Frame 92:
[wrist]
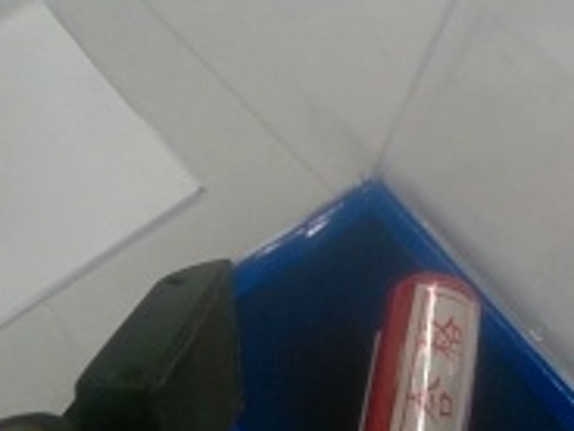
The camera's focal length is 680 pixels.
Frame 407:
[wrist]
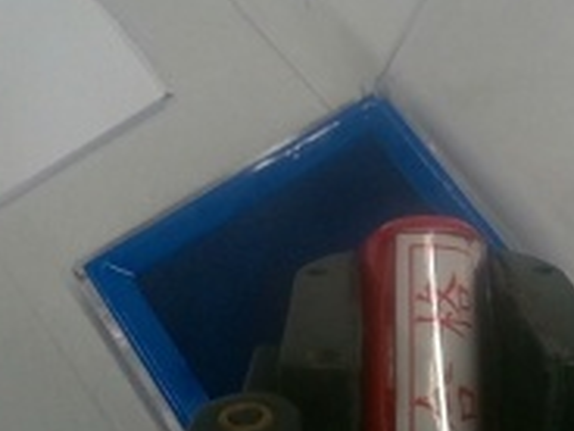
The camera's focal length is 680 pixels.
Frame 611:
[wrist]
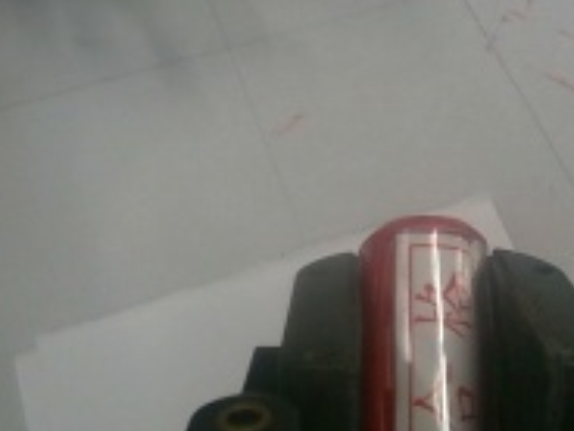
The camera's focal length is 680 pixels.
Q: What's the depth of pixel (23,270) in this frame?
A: Its depth is about 21.6 centimeters.
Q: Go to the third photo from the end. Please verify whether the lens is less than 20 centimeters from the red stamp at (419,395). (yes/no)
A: Yes.
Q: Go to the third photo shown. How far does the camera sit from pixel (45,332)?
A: Pixel (45,332) sits about 20.5 centimeters away.
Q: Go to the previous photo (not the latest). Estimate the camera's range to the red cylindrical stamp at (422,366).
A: Estimated at 9.1 centimeters.
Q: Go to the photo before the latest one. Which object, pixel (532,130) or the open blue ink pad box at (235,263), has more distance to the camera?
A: Pixel (532,130) is the farther one.
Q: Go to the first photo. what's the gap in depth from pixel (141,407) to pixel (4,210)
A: About 15.8 centimeters.
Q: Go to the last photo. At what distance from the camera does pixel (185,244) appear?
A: 21.6 centimeters or so.
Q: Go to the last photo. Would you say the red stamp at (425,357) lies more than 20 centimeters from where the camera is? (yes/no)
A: No.
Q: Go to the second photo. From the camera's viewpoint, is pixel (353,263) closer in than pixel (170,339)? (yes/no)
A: Yes.
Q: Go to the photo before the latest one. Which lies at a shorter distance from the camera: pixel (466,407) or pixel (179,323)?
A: Pixel (466,407) is nearer the lens.
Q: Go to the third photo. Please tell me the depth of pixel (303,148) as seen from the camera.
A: It's about 23.2 centimeters away.
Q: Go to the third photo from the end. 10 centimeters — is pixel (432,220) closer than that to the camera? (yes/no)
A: No.
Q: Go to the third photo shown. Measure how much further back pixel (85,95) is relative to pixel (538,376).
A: Approximately 17.3 centimeters.
